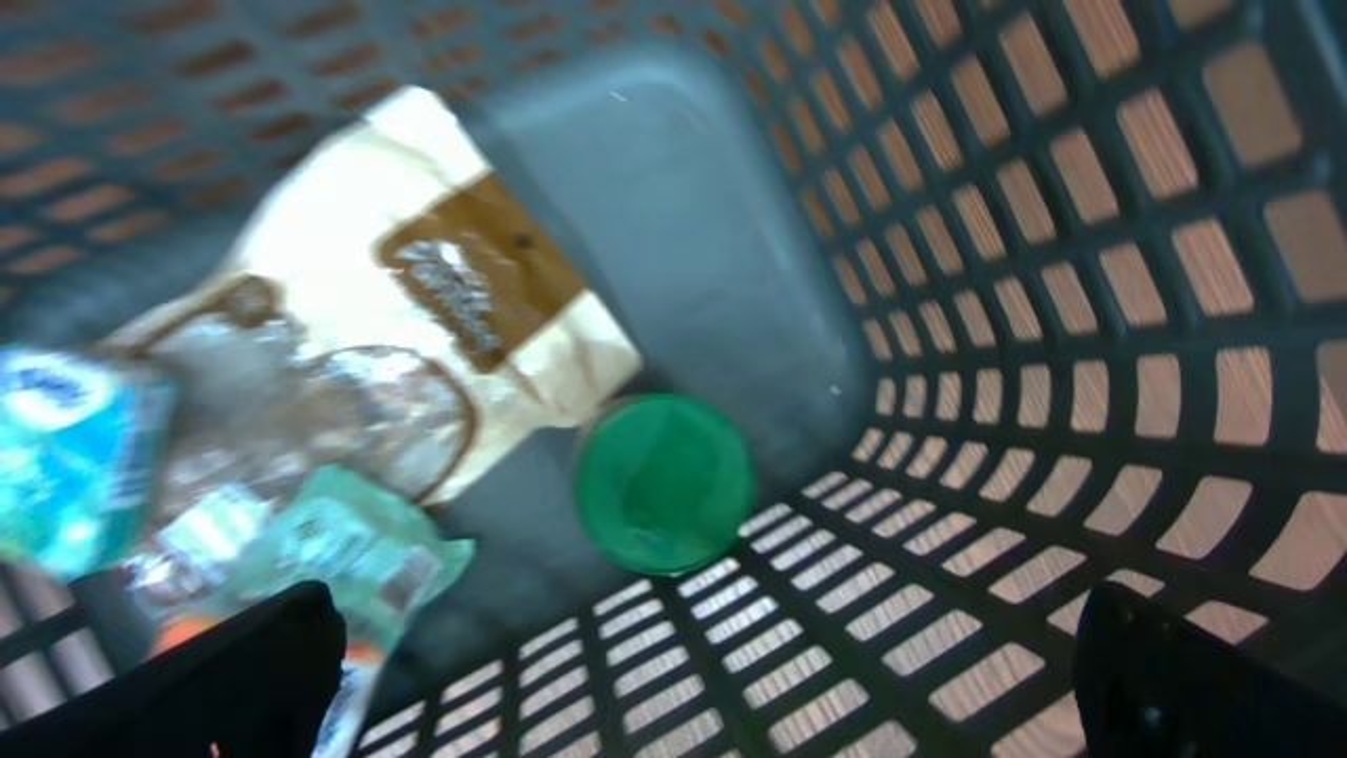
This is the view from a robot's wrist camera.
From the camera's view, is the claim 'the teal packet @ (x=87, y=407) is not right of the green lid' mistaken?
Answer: no
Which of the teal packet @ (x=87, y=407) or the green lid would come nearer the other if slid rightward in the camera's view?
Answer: the teal packet
